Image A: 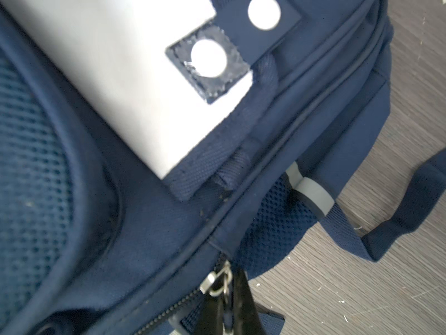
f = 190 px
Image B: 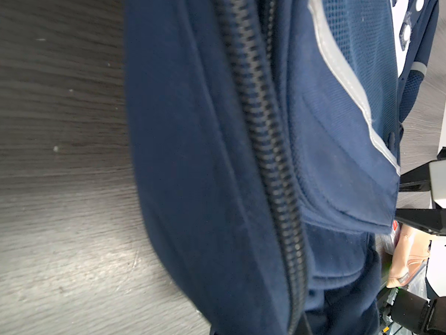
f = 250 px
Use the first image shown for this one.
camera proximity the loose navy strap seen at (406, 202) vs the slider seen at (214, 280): The slider.
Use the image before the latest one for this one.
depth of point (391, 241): 17 cm.
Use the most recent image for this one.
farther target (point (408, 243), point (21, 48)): Point (408, 243).
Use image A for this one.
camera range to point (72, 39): 7 cm.
